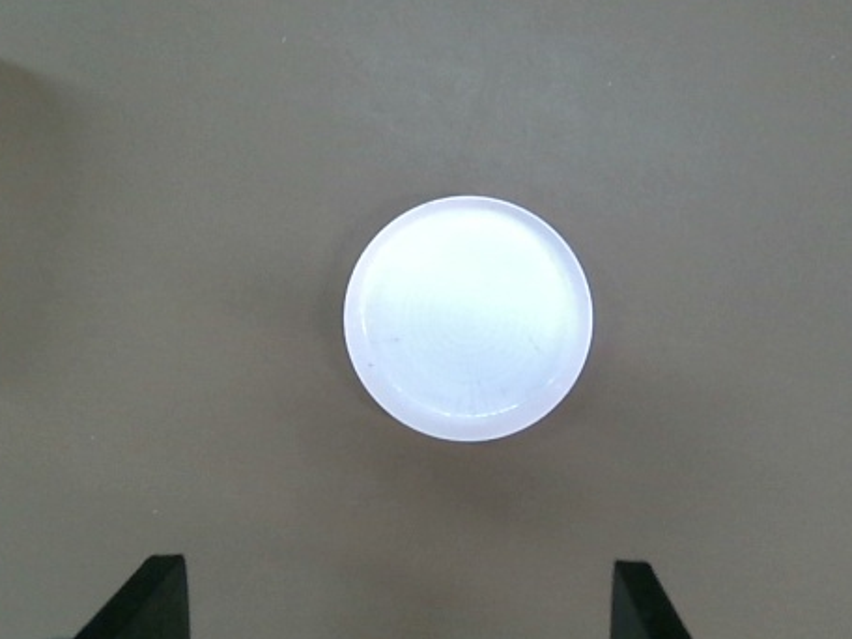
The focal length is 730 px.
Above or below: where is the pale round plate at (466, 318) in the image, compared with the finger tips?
above
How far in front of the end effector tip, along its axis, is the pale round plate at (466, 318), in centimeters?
39.5
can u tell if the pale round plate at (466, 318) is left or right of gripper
right
